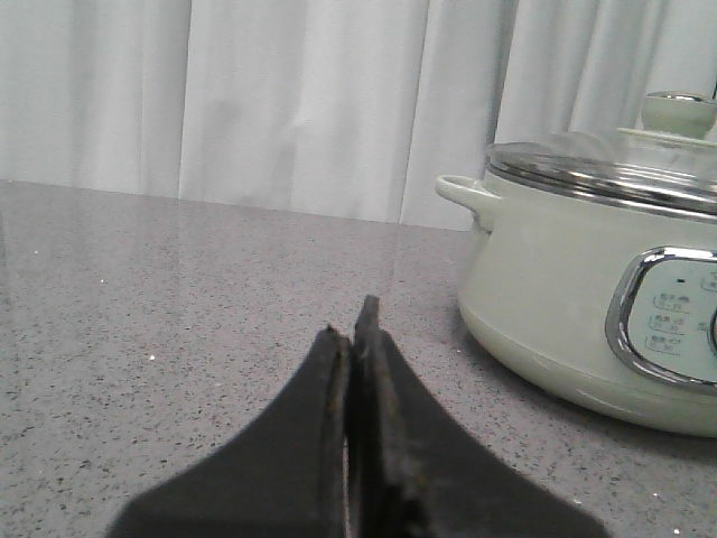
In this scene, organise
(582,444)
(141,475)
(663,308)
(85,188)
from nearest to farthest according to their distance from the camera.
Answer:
1. (141,475)
2. (663,308)
3. (582,444)
4. (85,188)

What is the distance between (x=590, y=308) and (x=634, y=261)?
0.035m

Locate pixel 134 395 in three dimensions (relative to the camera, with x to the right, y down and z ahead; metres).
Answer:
(-0.124, 0.083, 0.306)

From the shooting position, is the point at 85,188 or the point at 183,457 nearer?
the point at 183,457

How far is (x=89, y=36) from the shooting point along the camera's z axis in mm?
708

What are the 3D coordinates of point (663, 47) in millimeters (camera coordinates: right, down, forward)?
(399, -258, 727)

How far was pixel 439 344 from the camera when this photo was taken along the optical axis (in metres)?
0.415

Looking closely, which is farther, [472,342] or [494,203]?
[472,342]

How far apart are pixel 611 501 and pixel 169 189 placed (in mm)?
666

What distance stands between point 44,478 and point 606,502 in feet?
0.840

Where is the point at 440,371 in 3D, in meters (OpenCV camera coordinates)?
(0.055, 0.086, 0.371)

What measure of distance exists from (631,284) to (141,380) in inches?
10.90

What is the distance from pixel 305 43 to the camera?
722 millimetres

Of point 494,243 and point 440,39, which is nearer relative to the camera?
point 494,243

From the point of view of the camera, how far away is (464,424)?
31.5 cm

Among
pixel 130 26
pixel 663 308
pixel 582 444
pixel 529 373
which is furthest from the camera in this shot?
pixel 130 26

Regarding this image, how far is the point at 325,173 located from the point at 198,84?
0.202 meters

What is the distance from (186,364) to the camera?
0.343 meters

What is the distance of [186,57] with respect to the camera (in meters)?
0.717

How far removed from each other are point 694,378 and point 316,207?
1.866 feet

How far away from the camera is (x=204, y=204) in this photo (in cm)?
77.9

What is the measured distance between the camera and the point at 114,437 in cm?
27.0

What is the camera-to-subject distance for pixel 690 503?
0.269 m
